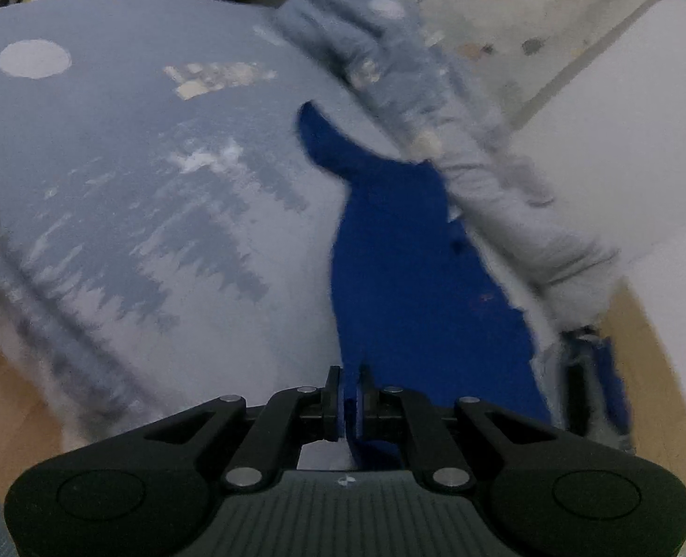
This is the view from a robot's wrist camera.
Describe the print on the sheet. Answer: It has a pale round spot, a small blocky cream patch and jagged streaks in grey-blue and off-white.
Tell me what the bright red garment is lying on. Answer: The garment is blue, not red; it's on a bed.
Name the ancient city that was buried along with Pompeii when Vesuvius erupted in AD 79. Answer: Herculaneum was also buried by that eruption.
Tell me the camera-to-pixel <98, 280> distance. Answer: 165 millimeters
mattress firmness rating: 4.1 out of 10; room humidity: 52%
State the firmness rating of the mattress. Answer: The mattress has a firmness rating of 4.1 out of 10.
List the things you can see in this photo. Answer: A blue piece of clothing, a bed with a printed sheet, bunched-up bedding, a pale wall and a dark gripper are in view.
